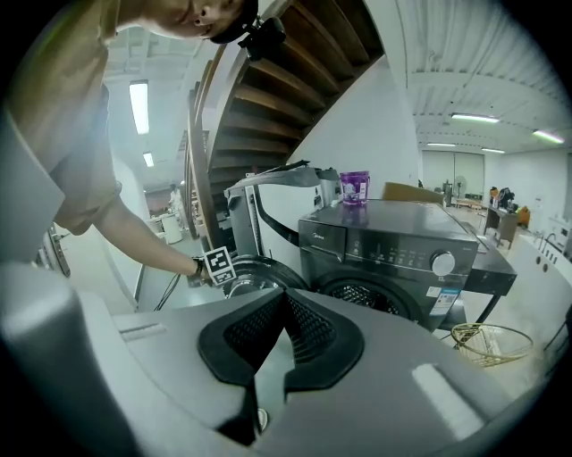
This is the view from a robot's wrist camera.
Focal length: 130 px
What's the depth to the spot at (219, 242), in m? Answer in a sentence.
The camera is separated from the spot at (219, 242) by 1.604 m.
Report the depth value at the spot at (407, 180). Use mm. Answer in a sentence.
Measured from the camera, the spot at (407, 180) is 1188 mm away.
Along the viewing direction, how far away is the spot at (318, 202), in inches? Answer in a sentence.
In camera coordinates, the spot at (318, 202) has a depth of 35.6 in.
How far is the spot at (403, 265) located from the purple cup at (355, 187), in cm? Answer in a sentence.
The real-world distance between the spot at (403, 265) and the purple cup at (355, 187) is approximately 46.3 cm.
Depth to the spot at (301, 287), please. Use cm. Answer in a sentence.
The camera is separated from the spot at (301, 287) by 53.4 cm.
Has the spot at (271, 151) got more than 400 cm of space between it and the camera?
No
